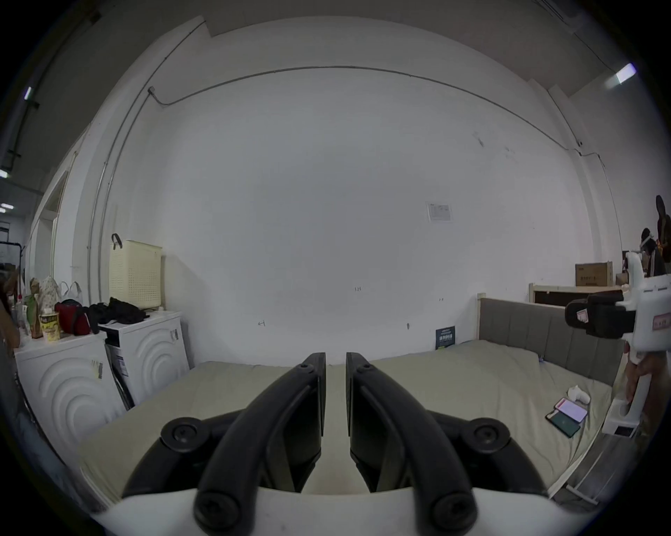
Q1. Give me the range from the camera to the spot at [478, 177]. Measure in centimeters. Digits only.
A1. 136

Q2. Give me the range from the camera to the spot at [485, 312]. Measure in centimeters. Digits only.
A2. 116

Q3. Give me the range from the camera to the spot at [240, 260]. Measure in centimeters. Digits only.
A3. 124

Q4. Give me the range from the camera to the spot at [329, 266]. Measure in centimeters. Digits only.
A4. 127

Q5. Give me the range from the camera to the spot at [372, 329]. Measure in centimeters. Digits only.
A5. 125

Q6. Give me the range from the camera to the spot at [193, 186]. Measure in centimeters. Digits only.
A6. 125

